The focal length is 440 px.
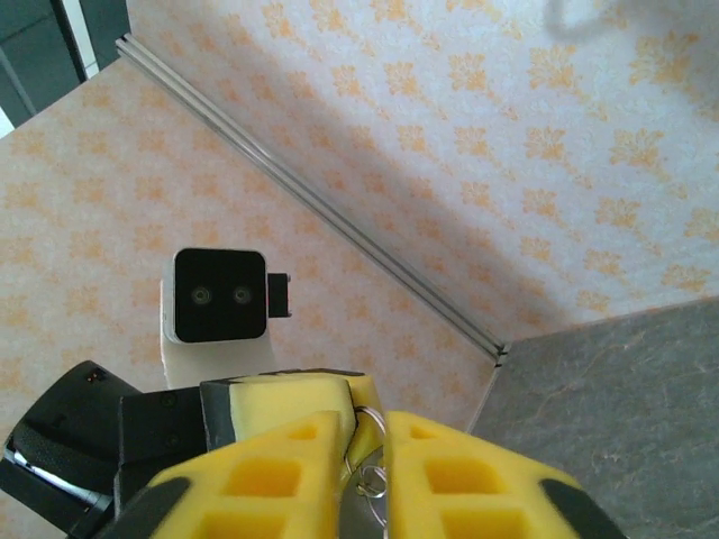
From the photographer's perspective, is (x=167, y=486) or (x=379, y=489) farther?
(x=379, y=489)

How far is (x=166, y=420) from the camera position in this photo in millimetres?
163

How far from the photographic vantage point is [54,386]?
212mm

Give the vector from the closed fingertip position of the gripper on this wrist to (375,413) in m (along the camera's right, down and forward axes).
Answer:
(0.003, 0.005, 0.024)

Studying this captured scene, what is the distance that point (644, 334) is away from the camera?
0.586 m

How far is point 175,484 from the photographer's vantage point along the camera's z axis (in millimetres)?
62

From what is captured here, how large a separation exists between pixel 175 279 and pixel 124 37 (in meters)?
0.832

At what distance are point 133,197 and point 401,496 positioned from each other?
0.816 m

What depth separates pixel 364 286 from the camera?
86.7 cm

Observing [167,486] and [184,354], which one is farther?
[184,354]

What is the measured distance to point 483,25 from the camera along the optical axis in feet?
1.478

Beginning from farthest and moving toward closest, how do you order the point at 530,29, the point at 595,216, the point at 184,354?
the point at 595,216, the point at 530,29, the point at 184,354

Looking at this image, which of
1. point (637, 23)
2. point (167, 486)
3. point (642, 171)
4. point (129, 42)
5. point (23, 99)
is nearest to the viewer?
point (167, 486)

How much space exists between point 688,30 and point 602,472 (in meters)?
0.452

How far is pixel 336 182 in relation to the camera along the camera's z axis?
2.650ft

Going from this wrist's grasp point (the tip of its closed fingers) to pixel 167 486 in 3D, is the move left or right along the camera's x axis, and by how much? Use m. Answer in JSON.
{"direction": "left", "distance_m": 0.028}

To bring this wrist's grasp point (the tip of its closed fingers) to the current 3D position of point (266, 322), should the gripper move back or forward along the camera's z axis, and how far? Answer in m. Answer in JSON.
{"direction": "forward", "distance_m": 0.112}

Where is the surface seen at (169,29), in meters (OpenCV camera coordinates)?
(-0.330, -0.400, 0.737)

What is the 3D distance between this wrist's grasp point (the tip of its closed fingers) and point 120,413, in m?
0.111

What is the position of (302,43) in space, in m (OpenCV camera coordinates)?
(-0.084, -0.306, 0.600)

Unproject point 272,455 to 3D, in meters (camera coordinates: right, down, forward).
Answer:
(-0.015, 0.031, 0.070)

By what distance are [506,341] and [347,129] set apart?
530 mm

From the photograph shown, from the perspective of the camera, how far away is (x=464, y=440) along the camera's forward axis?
0.076m

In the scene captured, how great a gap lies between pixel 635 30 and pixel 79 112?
2.717 feet

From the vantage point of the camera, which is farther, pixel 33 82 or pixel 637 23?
pixel 33 82

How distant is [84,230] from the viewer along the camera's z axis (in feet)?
2.339

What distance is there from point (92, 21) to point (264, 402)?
9.249 ft
